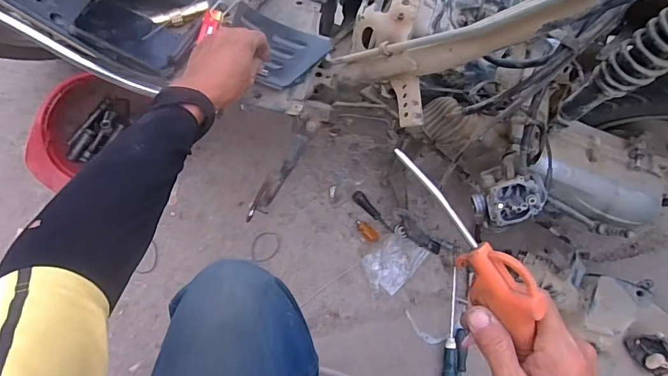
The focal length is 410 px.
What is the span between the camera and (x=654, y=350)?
26.70 inches

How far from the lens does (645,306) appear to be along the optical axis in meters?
0.667

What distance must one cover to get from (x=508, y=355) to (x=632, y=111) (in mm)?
512

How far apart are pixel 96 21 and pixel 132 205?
43.5cm

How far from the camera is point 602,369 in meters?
0.709

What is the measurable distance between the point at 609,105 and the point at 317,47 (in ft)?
1.503

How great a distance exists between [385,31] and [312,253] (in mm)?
495

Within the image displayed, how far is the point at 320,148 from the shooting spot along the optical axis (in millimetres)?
954

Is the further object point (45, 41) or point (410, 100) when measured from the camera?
point (45, 41)

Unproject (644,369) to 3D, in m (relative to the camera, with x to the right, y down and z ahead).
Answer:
(0.523, 0.305, 0.684)

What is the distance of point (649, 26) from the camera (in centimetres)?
43.1

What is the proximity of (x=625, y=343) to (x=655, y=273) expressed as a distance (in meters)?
0.250

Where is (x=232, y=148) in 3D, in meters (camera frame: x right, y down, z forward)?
(-0.257, -0.100, 1.034)

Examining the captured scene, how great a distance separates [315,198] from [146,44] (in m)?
0.444

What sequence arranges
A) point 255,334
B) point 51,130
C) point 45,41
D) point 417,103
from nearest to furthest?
point 255,334 → point 417,103 → point 45,41 → point 51,130

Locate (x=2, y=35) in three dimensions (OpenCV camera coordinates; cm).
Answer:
(-66.6, -30.7, 81.7)

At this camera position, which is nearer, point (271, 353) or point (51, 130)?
point (271, 353)

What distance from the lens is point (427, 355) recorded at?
2.590 feet

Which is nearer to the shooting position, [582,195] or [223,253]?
[582,195]

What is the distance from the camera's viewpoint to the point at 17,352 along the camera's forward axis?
22.9 centimetres

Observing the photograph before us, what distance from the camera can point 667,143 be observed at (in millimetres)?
641

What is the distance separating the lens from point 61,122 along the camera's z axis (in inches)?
33.80

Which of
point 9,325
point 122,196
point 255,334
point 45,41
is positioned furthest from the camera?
point 45,41
